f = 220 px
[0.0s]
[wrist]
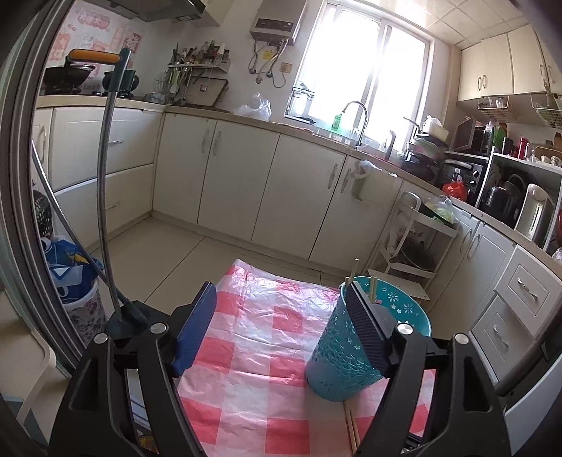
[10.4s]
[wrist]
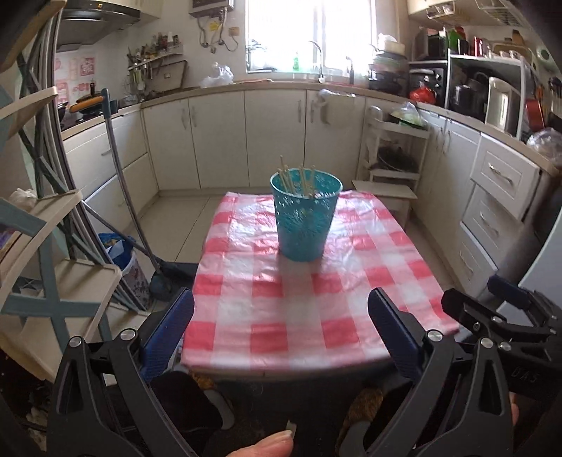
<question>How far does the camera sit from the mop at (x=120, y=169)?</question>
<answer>46.7 cm</answer>
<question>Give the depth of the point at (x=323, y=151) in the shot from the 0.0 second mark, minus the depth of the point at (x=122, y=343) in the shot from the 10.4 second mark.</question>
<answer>103.7 cm</answer>
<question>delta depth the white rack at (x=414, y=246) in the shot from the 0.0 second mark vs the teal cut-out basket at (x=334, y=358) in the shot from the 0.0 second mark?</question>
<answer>89.5 cm</answer>
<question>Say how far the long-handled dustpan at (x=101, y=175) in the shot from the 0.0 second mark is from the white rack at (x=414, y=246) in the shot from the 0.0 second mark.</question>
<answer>142.2 cm</answer>
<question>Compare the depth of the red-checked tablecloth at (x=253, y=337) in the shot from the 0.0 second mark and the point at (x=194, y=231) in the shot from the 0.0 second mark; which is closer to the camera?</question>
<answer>the red-checked tablecloth at (x=253, y=337) in the shot from the 0.0 second mark</answer>
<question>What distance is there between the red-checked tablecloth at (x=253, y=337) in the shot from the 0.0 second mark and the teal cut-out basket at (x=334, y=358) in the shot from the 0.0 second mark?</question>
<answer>14.6 cm</answer>
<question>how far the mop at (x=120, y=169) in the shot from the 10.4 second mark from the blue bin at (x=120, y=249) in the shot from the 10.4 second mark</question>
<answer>27.2 cm</answer>
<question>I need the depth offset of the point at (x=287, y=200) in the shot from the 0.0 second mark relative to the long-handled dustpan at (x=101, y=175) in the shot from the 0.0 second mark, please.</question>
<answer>92.9 cm</answer>
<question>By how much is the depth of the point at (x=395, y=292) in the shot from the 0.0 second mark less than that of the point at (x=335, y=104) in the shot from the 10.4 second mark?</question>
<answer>75.4 cm</answer>
